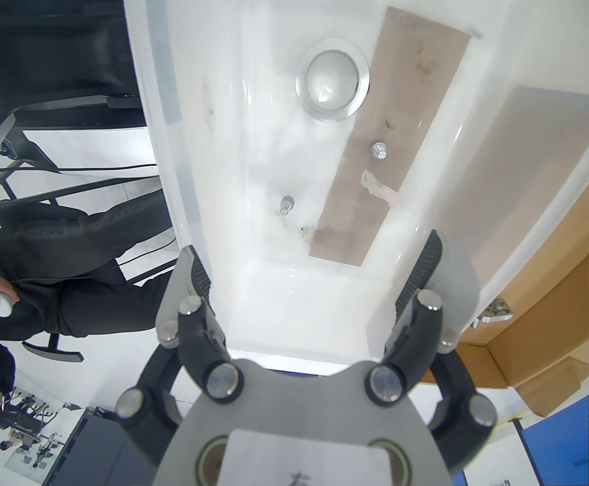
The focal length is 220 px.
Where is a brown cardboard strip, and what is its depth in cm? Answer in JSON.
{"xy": [414, 83], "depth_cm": 15.7}
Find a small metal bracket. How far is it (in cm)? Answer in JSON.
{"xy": [495, 309], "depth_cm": 26.6}
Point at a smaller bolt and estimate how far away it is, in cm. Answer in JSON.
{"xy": [285, 202], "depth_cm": 21.6}
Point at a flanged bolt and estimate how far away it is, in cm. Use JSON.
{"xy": [378, 149], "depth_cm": 17.8}
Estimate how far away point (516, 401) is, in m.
2.179
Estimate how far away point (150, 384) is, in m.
0.070
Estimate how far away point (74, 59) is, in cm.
41.2
